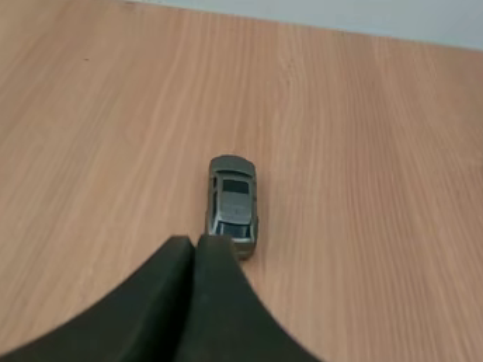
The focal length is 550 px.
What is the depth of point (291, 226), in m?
0.295
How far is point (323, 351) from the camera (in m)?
0.237
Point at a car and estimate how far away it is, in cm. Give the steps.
Pixel: (233, 174)
Edge pixels: (208, 207), (256, 207)
Span in the image = 256 - 208 = 48 px
Actual span ≈ 2.4 cm
Depth = focal length · actual span / span in the image = 550 · 2.4 / 48 = 27.5 cm
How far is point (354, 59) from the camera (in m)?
0.451
